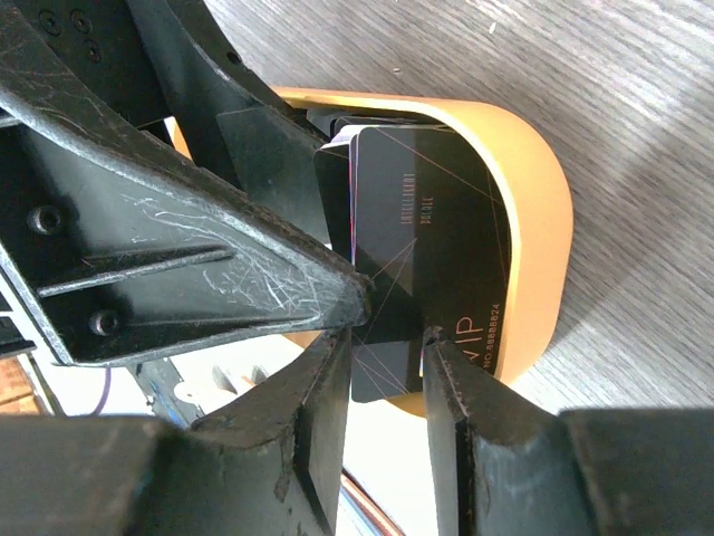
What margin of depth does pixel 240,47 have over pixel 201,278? 12.7 cm
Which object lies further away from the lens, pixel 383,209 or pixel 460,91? pixel 460,91
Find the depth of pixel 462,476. 6.5 cm
